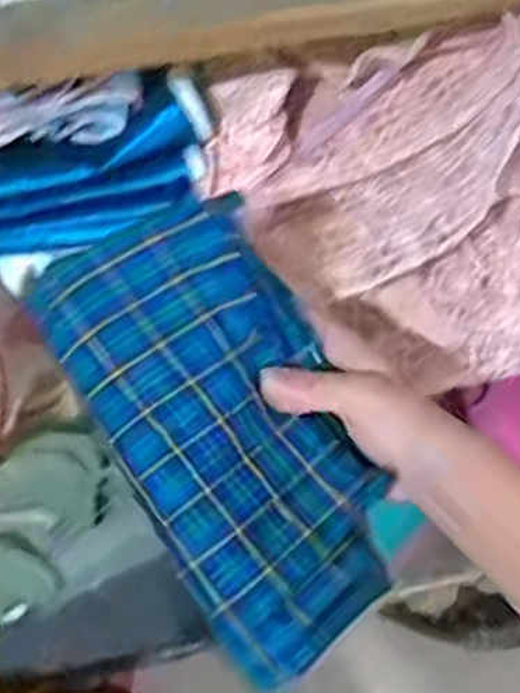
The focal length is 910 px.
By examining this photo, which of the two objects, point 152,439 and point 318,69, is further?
point 318,69

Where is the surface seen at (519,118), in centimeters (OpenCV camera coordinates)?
(13.6, -12.0, 47.2)

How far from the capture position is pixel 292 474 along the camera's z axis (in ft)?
1.276

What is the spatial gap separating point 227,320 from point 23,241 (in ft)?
0.541

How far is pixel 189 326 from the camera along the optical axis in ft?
1.269

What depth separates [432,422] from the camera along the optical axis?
413 millimetres

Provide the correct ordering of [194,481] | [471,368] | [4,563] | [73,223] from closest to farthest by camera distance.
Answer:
[194,481], [73,223], [471,368], [4,563]

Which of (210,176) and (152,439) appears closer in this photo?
(152,439)

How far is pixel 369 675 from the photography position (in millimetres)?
1329

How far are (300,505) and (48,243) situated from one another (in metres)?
0.218

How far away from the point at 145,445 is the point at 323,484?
0.079 m

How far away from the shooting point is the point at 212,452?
378mm

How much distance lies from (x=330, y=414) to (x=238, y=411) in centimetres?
4.4

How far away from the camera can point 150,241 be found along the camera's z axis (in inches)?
15.00

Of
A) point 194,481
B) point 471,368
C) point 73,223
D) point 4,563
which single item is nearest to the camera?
point 194,481

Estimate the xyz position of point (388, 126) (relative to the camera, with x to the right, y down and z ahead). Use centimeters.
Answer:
(7.7, -13.0, 53.5)

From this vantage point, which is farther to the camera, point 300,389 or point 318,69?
point 318,69

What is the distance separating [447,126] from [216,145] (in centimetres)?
13.2

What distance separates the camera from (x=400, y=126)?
1.732ft

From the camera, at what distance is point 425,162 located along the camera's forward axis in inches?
20.60

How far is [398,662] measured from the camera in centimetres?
133.0

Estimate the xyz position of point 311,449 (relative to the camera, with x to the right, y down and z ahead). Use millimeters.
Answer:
(23, 44, 400)

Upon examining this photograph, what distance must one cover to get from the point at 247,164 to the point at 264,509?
0.713 ft
